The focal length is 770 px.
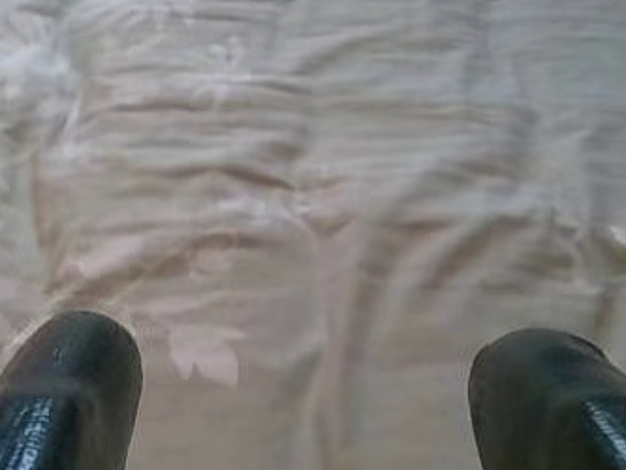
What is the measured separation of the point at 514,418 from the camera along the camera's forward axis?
89 mm

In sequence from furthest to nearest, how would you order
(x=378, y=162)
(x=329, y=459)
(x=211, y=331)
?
1. (x=378, y=162)
2. (x=211, y=331)
3. (x=329, y=459)

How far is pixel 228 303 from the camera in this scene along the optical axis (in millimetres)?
354

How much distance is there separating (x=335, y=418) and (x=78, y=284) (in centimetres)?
13.8

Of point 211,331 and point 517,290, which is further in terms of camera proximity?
point 517,290

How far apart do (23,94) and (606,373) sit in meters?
0.425

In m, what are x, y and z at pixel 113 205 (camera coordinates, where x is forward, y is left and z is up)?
(0.389, 0.105, 0.015)

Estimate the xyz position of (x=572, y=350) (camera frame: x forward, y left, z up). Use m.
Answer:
(0.092, -0.031, -0.014)

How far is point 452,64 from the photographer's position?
500 mm

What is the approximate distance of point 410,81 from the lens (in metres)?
0.484

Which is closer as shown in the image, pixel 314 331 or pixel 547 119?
pixel 314 331

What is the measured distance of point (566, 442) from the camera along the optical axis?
0.074 meters

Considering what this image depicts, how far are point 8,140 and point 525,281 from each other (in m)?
0.287

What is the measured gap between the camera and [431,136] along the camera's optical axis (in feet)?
1.475

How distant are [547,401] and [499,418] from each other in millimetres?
15

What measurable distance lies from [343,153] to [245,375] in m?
0.157

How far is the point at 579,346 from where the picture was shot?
0.312ft

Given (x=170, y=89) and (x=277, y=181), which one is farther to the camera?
(x=170, y=89)

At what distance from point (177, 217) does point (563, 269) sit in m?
0.197

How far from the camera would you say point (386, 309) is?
1.183 ft

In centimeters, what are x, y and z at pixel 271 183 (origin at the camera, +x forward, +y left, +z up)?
(41.2, 2.3, 2.7)

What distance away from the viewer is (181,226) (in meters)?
0.384

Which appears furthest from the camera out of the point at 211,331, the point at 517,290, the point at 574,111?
the point at 574,111
